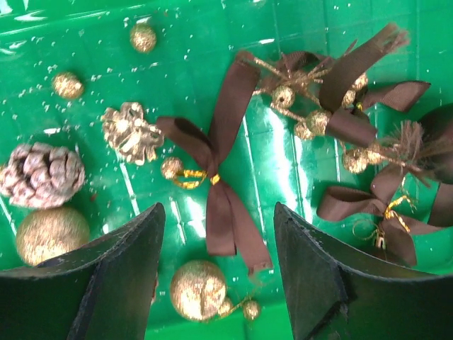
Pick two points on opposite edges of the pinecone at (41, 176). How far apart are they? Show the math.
Actual size ≈ 3.5 cm
Edges: (36, 208), (47, 144)
Size in the image = √((47 - 36)² + (208 - 144)²) = 65 px
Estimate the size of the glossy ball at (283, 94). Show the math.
Actual size ≈ 1.2 cm
Edges: (283, 86), (283, 108)
Size in the image = 108 - 86 = 22 px
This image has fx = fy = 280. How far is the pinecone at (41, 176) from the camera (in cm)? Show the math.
Distance from the camera = focal length · actual size / size in the image = 280 · 3.5 / 65 = 15.1 cm
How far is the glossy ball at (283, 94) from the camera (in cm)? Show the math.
Distance from the camera = focal length · actual size / size in the image = 280 · 1.2 / 22 = 15.3 cm
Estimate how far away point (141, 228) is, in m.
0.10
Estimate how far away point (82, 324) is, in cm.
6.2
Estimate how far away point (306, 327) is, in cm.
9.2
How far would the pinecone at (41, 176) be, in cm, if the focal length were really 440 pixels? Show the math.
Distance from the camera = focal length · actual size / size in the image = 440 · 3.5 / 65 = 23.7 cm
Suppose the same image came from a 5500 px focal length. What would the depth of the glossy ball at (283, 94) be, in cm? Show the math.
Distance from the camera = focal length · actual size / size in the image = 5500 · 1.2 / 22 = 300.0 cm
